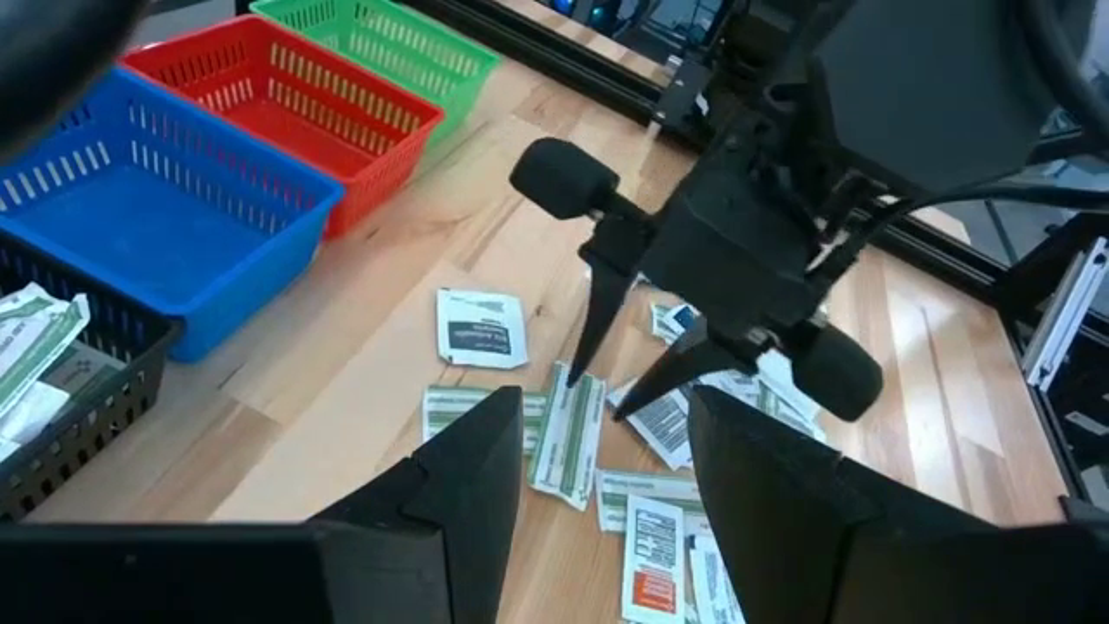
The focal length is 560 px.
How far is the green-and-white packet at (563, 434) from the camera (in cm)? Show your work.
Physical size ~ 3.3 cm
Opposite edges: (540, 429), (598, 442)
Apparent size = sqrt((598 - 540)**2 + (442 - 429)**2) = 59 px
Distance from the camera = focal length * physical size / apparent size = 560 * 3.3 / 59 = 31.3 cm
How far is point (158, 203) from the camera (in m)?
0.315
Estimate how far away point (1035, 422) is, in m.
0.473
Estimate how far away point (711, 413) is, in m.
0.093
